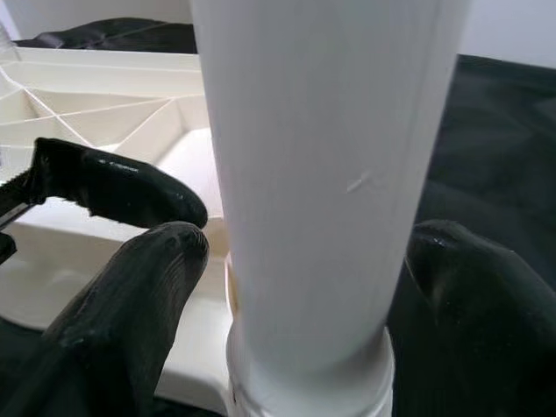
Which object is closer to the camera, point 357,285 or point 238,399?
point 357,285

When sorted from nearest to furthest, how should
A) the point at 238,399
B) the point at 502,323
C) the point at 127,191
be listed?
the point at 502,323 < the point at 238,399 < the point at 127,191

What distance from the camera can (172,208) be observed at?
0.456ft

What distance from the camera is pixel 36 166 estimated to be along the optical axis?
14.1 centimetres

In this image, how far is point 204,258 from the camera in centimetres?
8.6

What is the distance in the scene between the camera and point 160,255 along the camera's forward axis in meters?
0.07

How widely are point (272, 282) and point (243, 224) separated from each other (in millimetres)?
13

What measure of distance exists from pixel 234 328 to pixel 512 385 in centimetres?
5.4

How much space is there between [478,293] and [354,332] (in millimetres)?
25

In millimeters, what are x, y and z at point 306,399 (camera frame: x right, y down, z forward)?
(6, 43, 81)

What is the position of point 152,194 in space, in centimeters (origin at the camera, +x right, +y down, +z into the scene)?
(-4.9, -0.5, 13.8)

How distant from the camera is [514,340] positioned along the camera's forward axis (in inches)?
2.38

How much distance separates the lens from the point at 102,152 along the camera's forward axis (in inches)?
5.69

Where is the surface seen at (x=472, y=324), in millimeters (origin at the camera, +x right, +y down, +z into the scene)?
(37, 22, 68)

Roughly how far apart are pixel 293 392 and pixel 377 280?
0.114 ft

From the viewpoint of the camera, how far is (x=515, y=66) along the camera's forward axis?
45.5 cm

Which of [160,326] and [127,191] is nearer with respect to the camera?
[160,326]

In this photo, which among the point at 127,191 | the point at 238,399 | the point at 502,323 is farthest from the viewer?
the point at 127,191

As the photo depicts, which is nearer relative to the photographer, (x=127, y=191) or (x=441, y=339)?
(x=441, y=339)

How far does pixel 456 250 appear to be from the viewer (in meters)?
0.08

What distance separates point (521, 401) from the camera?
0.06m

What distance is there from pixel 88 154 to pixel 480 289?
5.62 inches
